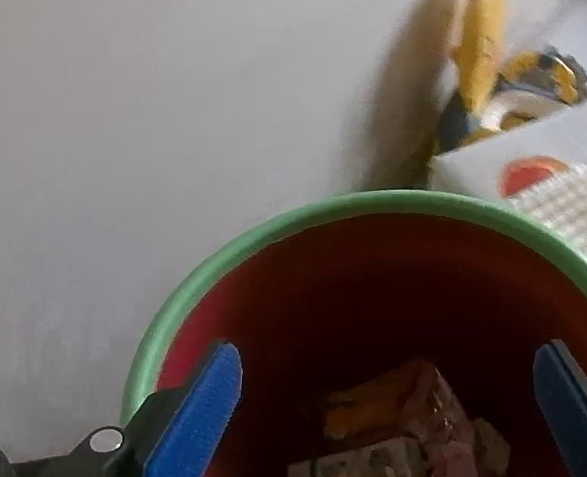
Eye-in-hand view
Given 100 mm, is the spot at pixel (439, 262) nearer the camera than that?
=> No.
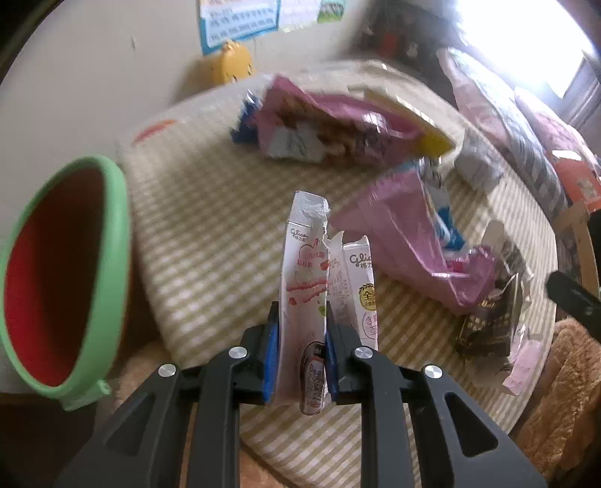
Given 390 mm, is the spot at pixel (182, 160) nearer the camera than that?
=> Yes.
